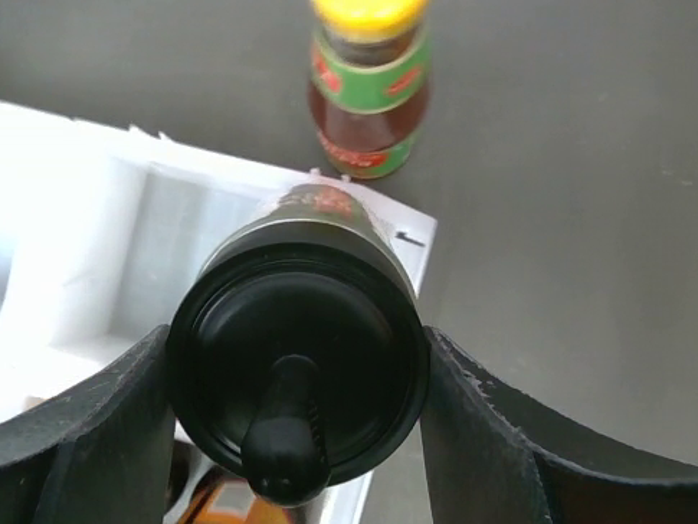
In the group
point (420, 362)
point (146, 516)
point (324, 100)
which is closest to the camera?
point (146, 516)

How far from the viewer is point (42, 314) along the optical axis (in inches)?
10.05

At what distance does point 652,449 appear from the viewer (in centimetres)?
32.6

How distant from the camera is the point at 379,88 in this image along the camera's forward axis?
18.6cm

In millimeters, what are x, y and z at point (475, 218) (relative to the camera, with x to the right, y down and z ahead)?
(73, -25, 331)

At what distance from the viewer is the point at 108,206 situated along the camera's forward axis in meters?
0.290

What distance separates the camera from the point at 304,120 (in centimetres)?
33.3

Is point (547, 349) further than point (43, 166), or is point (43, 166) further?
point (547, 349)

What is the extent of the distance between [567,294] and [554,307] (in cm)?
1.0

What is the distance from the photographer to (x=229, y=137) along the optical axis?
13.14 inches

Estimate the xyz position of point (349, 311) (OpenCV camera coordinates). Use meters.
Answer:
(0.000, 0.011, 0.122)

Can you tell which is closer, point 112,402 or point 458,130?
point 112,402

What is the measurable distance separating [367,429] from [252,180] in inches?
6.19

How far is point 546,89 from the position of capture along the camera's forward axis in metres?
0.330

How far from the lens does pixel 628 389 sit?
0.327 metres

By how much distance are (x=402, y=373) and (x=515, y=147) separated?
23.9 centimetres

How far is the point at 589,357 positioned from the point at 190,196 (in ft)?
0.818

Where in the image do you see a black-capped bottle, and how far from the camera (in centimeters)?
(298,375), 11.5 centimeters
